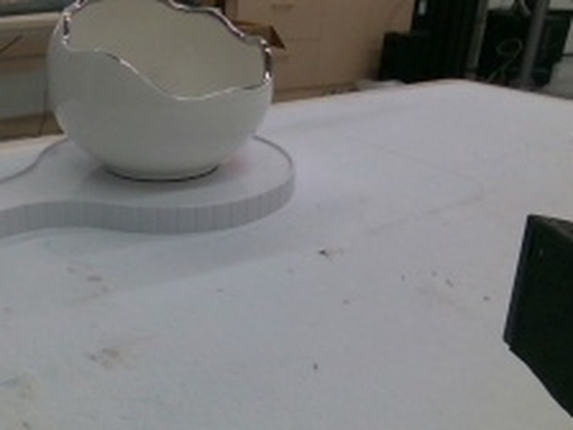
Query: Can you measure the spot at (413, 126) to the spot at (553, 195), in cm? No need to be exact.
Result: 17 cm.
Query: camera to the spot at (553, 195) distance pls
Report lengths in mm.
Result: 395 mm.
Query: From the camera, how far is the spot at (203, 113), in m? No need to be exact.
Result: 0.29 m.
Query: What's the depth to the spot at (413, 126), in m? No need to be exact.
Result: 0.54 m.
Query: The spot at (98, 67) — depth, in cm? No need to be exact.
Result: 27 cm.
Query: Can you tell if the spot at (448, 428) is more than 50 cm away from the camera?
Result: No.
